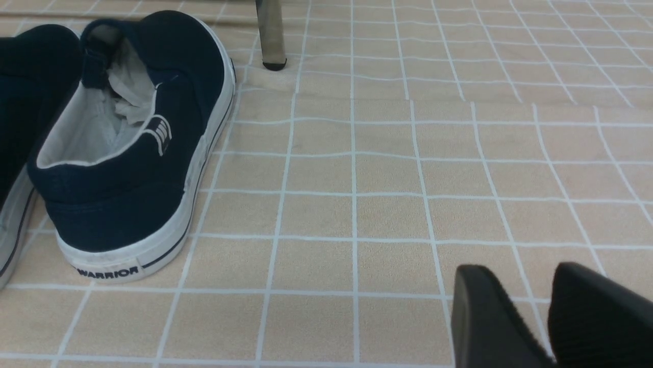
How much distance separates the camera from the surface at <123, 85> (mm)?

342 millimetres

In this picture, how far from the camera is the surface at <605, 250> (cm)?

29.6 centimetres

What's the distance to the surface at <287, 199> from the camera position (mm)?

321 millimetres

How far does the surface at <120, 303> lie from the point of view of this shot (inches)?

10.2 inches

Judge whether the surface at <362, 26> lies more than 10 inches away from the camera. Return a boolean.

true

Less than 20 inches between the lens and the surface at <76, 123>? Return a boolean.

true

